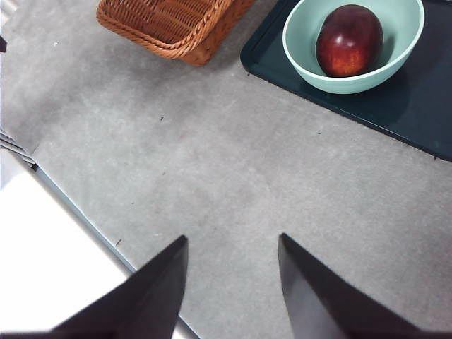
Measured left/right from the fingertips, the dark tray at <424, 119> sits 17 cm to the right.
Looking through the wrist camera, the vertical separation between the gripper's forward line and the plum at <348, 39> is 8 cm up.
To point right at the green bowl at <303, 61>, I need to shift 7 cm to the right and 6 cm up.
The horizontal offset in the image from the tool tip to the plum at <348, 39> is 10 cm to the right.
